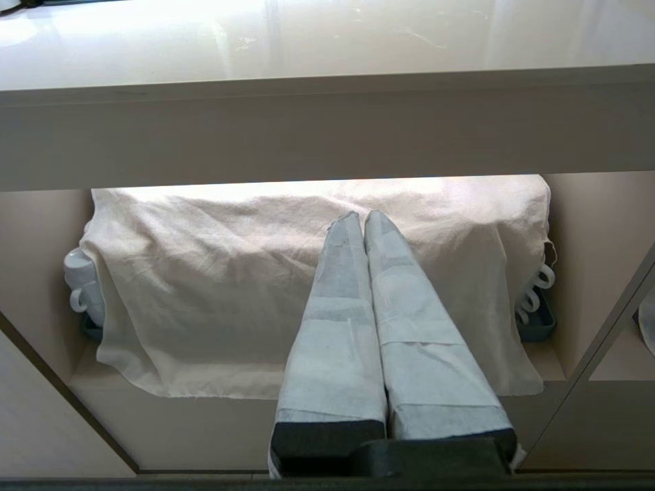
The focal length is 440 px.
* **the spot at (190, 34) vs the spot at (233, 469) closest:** the spot at (190, 34)
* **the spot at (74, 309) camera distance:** 75 cm
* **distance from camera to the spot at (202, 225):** 72 cm
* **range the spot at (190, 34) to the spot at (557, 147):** 38 cm
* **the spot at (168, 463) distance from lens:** 97 cm
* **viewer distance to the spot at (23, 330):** 65 cm
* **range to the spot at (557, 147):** 42 cm
